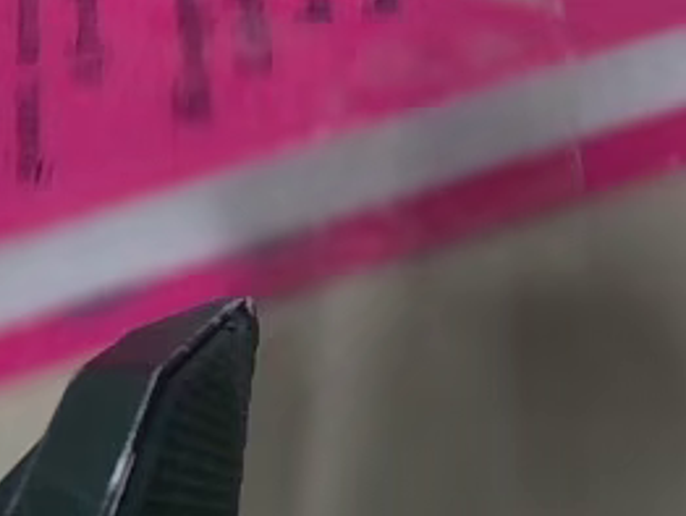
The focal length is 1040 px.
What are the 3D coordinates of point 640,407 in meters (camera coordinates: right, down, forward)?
(0.031, 0.016, 0.107)

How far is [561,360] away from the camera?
0.11 m

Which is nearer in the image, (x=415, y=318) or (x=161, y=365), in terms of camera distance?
(x=161, y=365)

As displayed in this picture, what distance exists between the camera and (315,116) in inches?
4.25

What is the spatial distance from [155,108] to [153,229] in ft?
0.04

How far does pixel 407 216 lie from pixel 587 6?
33 millimetres

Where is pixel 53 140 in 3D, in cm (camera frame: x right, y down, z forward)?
(-3.0, -1.3, 11.3)

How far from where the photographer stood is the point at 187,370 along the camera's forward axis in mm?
81

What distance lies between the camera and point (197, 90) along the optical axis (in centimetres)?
11.2

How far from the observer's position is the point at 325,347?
12.1cm

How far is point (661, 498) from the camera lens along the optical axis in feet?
0.33

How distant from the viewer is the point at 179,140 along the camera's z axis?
110 millimetres

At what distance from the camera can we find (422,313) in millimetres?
120

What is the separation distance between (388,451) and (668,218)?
0.137 ft

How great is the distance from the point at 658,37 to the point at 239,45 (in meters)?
0.04

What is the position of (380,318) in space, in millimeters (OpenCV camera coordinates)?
(5, 7, 121)

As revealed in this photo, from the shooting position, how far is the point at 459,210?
4.84 inches

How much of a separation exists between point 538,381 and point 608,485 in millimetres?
14
